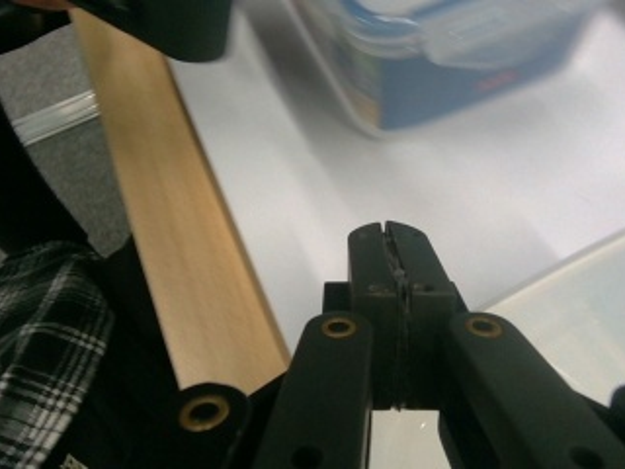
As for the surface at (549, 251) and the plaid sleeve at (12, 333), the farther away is the plaid sleeve at (12, 333).
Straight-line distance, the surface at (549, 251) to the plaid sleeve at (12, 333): 11 inches.
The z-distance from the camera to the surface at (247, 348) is 7 inches.
